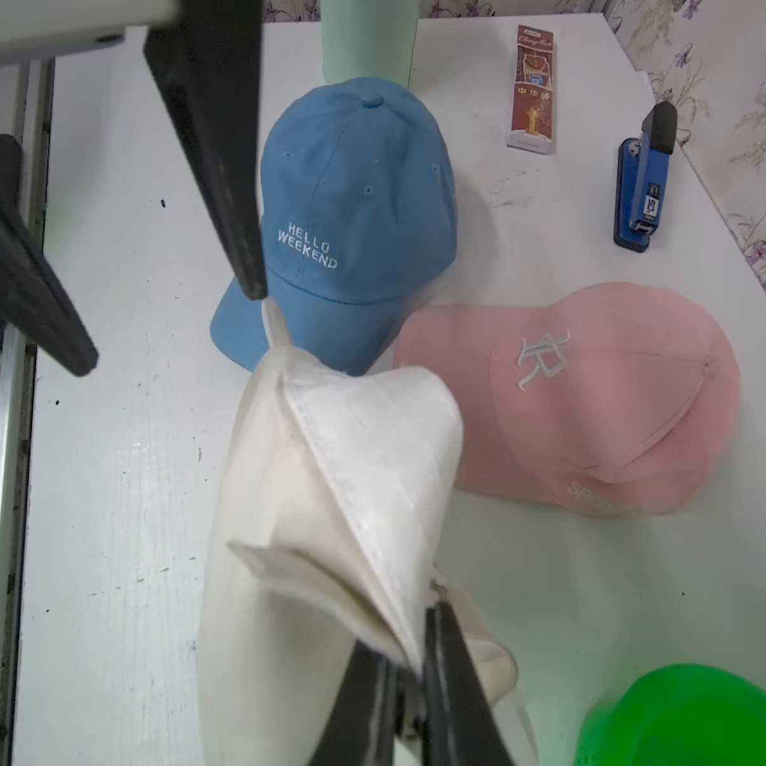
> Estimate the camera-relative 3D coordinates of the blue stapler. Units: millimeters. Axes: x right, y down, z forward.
(263, -228, 462)
